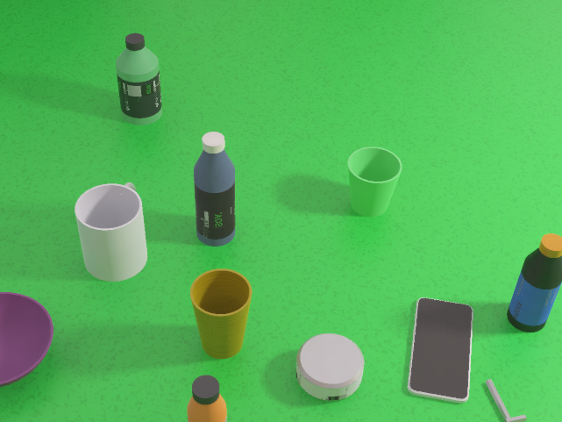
| the cup at [373, 169] camera depth | 136cm |
| depth reading for the bottle at [214, 192] | 122cm |
| pixel [224, 241] range from camera | 130cm |
| pixel [433, 365] depth estimate | 115cm |
| pixel [27, 334] z-depth | 117cm |
| distance from camera to pixel [222, 164] | 121cm |
